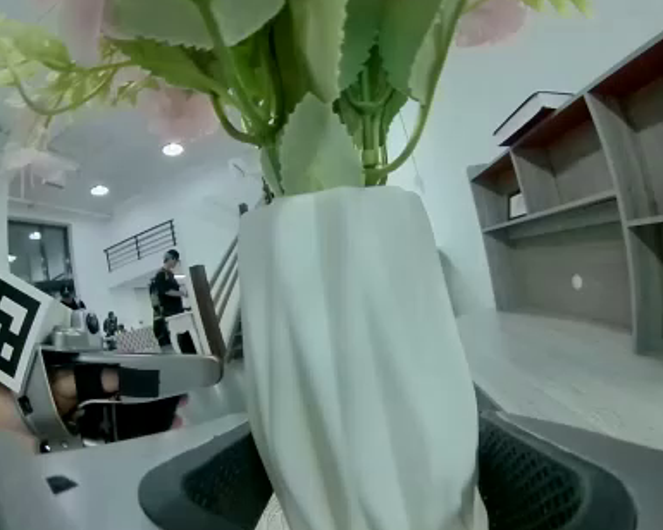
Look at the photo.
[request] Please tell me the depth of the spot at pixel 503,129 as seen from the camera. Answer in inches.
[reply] 23.1
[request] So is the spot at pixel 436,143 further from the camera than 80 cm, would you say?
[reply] yep
